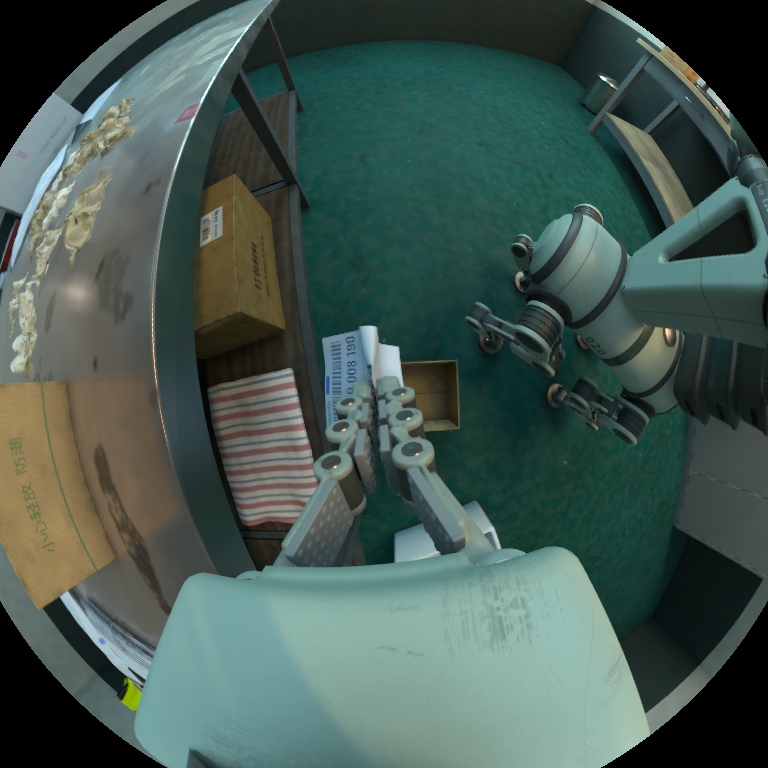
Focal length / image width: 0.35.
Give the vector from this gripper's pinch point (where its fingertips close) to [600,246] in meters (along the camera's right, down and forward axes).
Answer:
(0.416, -0.276, 0.190)

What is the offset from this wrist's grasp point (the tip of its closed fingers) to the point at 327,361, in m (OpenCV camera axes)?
(-0.041, -0.031, 0.056)

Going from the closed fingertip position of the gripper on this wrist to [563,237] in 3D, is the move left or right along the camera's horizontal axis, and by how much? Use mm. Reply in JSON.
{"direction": "right", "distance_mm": 344}

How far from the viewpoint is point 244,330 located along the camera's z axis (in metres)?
0.60

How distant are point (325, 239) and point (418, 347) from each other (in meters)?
0.54

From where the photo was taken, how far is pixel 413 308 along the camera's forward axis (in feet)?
2.92

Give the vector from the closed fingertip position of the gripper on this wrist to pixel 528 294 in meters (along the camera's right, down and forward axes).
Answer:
(0.305, -0.201, 0.329)

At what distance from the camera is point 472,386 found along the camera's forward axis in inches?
35.05

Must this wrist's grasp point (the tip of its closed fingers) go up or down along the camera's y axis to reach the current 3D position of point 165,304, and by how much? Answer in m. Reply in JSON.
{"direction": "up", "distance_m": 0.060}

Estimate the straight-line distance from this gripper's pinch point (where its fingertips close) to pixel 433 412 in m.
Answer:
0.77

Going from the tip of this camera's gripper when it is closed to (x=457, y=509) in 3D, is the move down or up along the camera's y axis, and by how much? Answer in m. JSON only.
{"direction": "down", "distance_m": 0.023}

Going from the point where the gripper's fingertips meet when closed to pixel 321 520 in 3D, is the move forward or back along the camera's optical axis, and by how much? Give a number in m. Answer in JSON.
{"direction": "back", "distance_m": 0.077}

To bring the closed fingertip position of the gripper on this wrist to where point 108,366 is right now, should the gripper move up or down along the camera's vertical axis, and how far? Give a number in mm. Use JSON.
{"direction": "up", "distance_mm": 25}

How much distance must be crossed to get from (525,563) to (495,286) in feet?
3.30

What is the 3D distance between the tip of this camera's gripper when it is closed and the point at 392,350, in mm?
53

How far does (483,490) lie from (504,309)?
2.222ft

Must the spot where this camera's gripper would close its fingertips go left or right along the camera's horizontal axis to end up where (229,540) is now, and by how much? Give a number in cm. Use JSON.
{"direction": "left", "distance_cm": 9.7}

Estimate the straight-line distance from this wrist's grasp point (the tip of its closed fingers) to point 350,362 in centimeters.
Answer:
5.3

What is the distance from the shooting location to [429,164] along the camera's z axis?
86.3cm

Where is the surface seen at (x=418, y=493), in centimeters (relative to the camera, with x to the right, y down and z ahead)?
(1.0, 3.3, 7.5)
